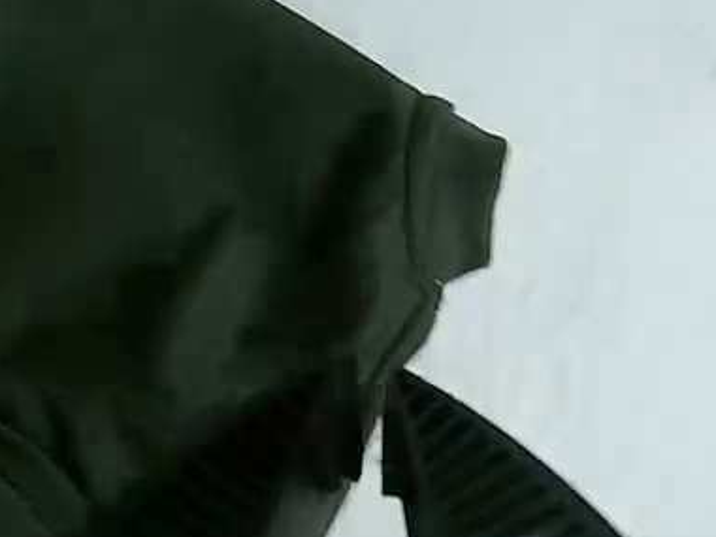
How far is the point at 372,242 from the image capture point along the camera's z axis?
224 millimetres

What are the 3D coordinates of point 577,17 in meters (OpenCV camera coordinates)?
(0.073, -0.084, 0.280)

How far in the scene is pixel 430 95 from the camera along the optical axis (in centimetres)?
26.0

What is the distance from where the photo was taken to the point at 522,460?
10.8 cm

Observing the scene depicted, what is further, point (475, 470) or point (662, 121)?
point (662, 121)

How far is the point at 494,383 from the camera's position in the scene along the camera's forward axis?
0.250m

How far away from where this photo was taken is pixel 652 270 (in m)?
0.272

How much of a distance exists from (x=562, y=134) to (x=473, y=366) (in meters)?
0.082

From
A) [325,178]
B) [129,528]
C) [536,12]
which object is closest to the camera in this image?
[129,528]

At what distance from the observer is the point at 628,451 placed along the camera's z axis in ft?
0.848

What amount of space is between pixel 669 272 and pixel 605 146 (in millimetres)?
46

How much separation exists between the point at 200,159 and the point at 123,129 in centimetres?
2.0

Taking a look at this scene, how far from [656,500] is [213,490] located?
7.65 inches

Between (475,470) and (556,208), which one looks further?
(556,208)

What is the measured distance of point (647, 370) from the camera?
0.265 meters

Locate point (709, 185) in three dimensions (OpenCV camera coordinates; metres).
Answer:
(0.120, -0.028, 0.283)

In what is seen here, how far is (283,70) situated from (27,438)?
11.2 centimetres

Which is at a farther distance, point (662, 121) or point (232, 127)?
point (662, 121)

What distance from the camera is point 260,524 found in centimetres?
9.8

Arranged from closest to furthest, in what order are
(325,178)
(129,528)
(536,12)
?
(129,528) → (325,178) → (536,12)

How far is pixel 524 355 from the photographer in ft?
0.834

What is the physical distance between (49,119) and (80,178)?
0.64 inches

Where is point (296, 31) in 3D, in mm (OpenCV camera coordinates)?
(-17, -65, 233)
